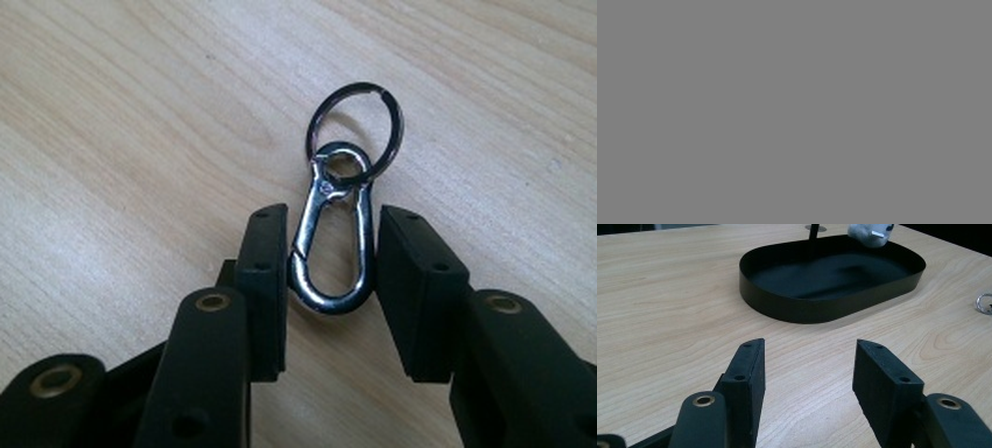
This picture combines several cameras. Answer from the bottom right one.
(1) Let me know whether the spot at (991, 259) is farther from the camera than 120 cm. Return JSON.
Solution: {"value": false}
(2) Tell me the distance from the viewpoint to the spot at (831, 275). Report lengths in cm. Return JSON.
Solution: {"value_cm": 38.3}
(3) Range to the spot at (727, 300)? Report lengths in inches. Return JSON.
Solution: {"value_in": 11.9}
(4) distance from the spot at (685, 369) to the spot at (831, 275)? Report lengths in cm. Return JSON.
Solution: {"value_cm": 25.5}
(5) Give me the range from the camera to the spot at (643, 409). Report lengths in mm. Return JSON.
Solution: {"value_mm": 178}
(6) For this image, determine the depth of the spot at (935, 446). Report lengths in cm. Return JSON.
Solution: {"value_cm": 6.0}
